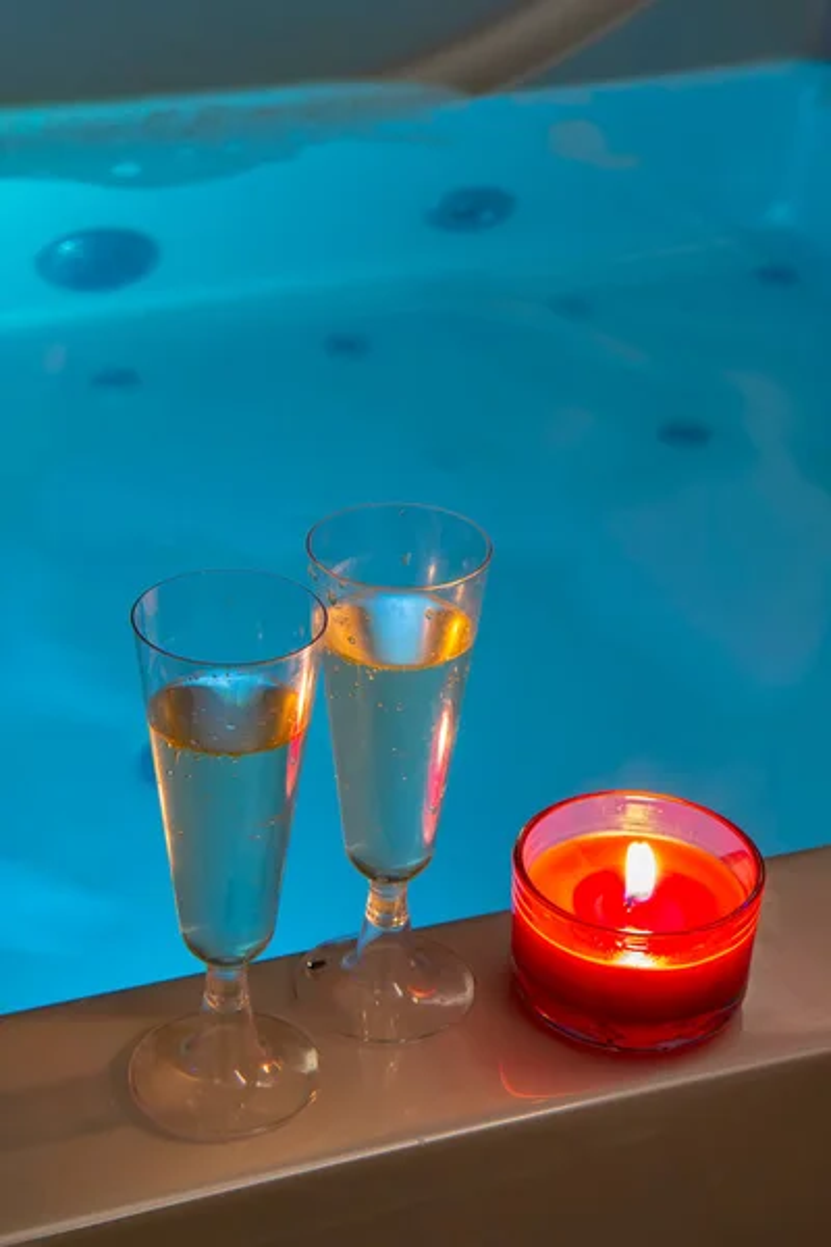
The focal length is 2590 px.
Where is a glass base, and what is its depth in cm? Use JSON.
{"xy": [223, 1077], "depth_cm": 69.8}
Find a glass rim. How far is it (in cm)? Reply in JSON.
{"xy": [626, 930], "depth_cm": 71.2}
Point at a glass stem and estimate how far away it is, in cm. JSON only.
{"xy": [227, 1029], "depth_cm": 70.3}
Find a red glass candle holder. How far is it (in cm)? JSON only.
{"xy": [634, 919], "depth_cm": 72.5}
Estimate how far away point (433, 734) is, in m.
0.70
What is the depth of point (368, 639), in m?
0.69
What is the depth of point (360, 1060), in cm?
71.2
